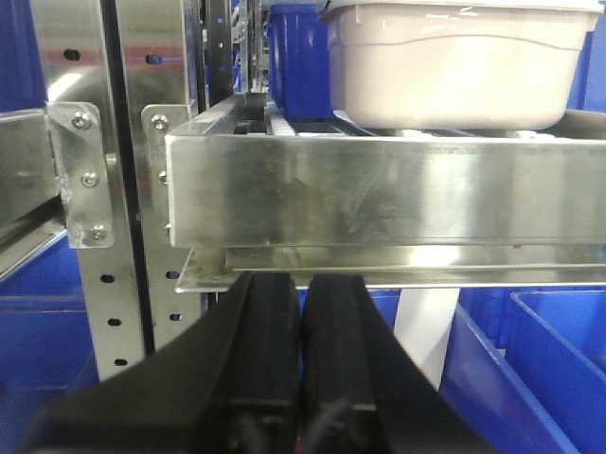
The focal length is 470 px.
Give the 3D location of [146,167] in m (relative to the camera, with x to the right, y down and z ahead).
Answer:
(-0.123, -0.032, 0.393)

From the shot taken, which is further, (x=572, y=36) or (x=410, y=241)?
(x=572, y=36)

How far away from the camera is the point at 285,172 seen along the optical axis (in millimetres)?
277

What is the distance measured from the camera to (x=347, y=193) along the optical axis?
0.933 ft

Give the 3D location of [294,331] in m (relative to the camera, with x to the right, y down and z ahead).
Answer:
(0.000, 0.024, 0.089)

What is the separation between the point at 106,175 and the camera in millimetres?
390

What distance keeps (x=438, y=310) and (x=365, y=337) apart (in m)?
0.851

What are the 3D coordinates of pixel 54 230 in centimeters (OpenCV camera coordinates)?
(-20.3, 2.0, 39.9)

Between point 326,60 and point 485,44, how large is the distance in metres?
0.270

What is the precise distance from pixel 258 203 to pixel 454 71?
0.333 m

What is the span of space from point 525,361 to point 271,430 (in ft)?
3.165

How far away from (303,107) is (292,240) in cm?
49.4

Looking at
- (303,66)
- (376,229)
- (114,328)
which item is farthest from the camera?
(303,66)

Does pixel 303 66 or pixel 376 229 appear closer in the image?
pixel 376 229

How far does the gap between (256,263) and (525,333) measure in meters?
0.746

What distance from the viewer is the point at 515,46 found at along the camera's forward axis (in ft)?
1.641

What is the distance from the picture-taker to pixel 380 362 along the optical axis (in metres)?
0.077

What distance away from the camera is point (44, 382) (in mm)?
885

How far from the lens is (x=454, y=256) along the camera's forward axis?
1.082ft

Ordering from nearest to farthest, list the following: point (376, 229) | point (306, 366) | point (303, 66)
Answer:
point (306, 366), point (376, 229), point (303, 66)

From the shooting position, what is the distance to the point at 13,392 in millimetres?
873

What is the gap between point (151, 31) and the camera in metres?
0.348

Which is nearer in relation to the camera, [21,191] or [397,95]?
[21,191]
